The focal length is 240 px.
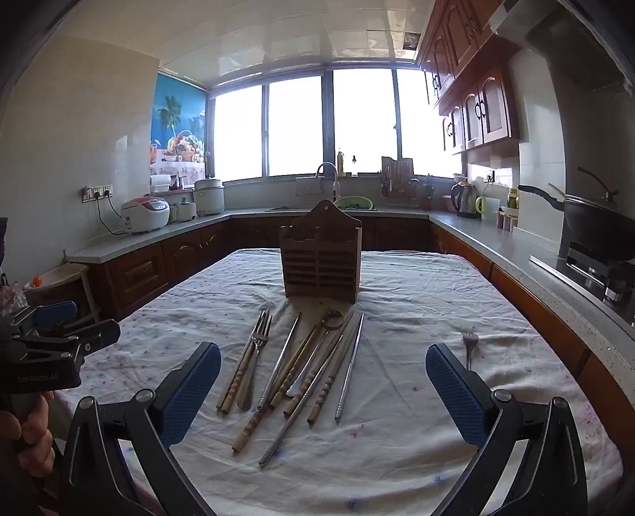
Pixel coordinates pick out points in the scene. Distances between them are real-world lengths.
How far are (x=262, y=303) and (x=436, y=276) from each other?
16.63 inches

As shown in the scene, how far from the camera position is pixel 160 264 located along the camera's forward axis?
1.112 m

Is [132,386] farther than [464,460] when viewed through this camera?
Yes

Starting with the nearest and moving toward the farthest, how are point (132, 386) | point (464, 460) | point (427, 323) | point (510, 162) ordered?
point (464, 460)
point (132, 386)
point (427, 323)
point (510, 162)

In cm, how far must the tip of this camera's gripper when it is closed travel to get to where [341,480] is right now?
13.4

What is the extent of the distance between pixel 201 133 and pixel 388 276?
2.639 metres

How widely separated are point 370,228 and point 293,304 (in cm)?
123.0

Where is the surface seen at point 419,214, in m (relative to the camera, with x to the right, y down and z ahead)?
(0.634, -0.380, 1.485)

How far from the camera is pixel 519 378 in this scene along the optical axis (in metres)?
0.216

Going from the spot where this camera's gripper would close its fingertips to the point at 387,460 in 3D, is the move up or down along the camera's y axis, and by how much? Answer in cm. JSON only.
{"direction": "down", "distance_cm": 12.5}

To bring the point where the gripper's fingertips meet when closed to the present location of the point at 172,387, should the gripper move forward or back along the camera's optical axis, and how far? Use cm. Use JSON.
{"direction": "back", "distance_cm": 6.2}

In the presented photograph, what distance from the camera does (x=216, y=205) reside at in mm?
1834

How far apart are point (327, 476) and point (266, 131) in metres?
2.677

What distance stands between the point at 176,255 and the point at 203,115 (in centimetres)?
191.9

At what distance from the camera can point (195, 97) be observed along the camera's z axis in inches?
72.65

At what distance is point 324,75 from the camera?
187.0 centimetres

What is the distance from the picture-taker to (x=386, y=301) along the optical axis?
1.498 ft

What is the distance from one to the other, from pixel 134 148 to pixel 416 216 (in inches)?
82.64

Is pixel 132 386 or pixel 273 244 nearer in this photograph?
pixel 132 386

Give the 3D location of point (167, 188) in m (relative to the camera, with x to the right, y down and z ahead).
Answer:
(-1.314, -0.710, 1.680)

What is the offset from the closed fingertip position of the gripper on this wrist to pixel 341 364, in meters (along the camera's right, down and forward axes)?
(0.023, 0.080, 0.164)

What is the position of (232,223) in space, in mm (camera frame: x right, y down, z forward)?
(-692, -374, 1758)

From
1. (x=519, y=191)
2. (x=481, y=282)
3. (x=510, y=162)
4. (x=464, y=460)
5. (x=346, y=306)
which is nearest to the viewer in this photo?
(x=464, y=460)

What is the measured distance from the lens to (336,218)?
1.573 ft

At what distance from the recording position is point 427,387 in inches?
9.47

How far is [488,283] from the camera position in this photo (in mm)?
505

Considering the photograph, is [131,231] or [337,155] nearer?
[131,231]
